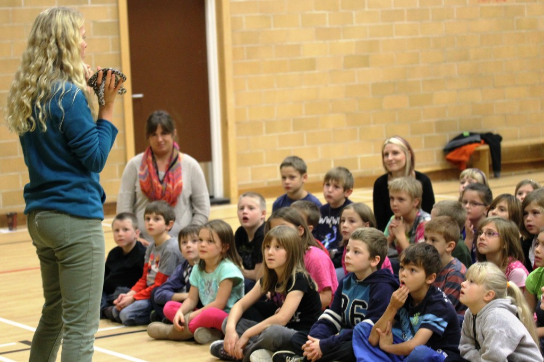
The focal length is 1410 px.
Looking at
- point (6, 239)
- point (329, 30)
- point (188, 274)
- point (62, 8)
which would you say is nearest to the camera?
point (62, 8)

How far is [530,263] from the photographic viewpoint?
6656 millimetres

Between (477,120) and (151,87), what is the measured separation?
463 centimetres

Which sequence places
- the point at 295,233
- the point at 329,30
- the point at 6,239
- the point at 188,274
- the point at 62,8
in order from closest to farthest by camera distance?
1. the point at 62,8
2. the point at 295,233
3. the point at 188,274
4. the point at 6,239
5. the point at 329,30

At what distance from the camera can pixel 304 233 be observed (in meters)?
6.95

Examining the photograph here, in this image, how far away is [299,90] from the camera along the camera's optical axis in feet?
50.8

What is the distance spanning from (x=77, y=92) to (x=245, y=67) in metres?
10.7

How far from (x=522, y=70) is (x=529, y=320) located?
1286 centimetres

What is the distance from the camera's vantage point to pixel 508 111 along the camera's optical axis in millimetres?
17465

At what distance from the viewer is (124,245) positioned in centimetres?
837

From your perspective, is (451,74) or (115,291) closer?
(115,291)

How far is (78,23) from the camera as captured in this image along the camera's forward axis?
444 cm

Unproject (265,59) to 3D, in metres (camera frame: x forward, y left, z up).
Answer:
(15.15, 0.07, 1.31)

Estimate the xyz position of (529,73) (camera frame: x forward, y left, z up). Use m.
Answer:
(17.63, -3.22, 1.34)

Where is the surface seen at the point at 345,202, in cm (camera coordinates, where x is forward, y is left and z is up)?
(864, -45, -13)

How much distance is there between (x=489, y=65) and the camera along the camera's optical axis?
1720 centimetres

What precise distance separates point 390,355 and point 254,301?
4.08ft

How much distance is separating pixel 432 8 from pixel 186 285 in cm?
948

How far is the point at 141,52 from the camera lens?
14.3 metres

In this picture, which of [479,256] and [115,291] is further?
[115,291]

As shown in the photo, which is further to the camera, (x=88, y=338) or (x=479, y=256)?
(x=479, y=256)

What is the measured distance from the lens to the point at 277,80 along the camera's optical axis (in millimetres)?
15289

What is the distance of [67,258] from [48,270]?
10.6 inches
